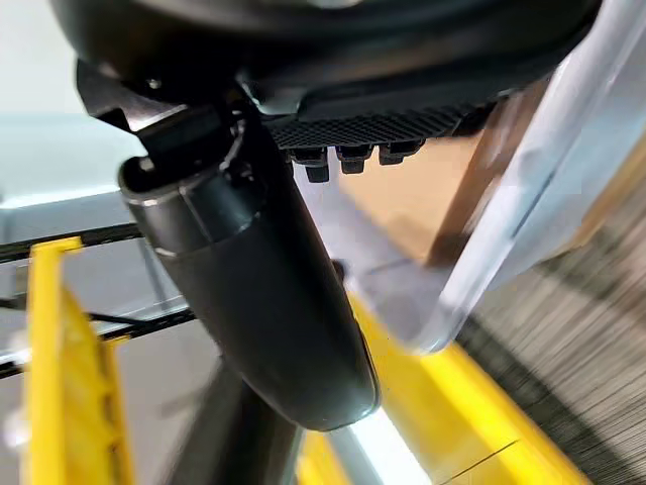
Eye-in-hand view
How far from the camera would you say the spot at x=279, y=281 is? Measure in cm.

6.3 cm

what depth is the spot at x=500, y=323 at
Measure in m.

0.756 m

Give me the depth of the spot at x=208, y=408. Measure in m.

0.088 m

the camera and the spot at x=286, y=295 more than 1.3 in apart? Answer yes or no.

yes

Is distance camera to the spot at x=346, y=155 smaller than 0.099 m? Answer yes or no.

no

